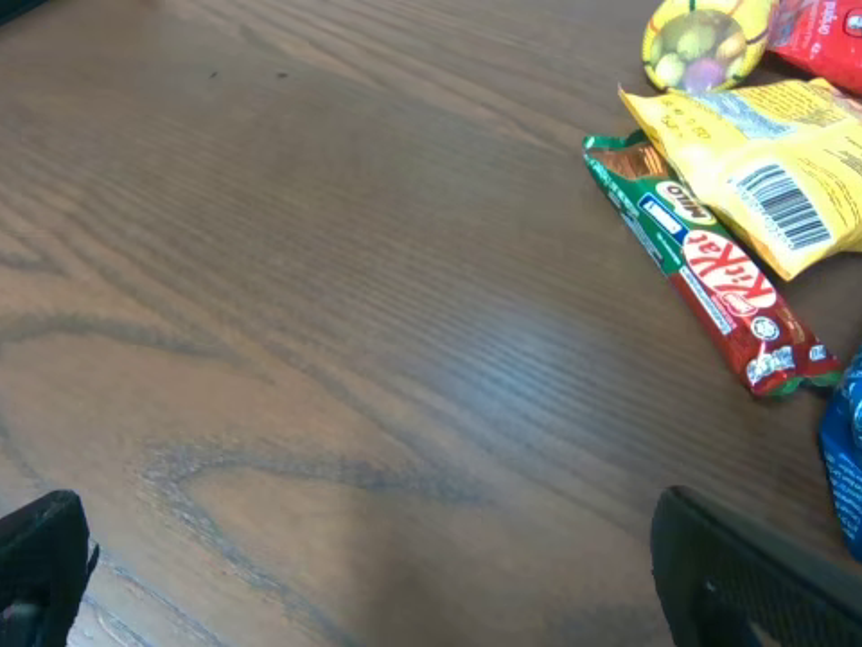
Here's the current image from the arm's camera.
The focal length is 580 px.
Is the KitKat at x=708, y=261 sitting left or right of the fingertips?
right

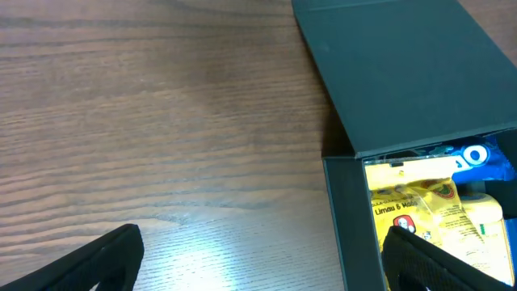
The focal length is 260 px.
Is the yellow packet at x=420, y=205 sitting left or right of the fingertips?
right

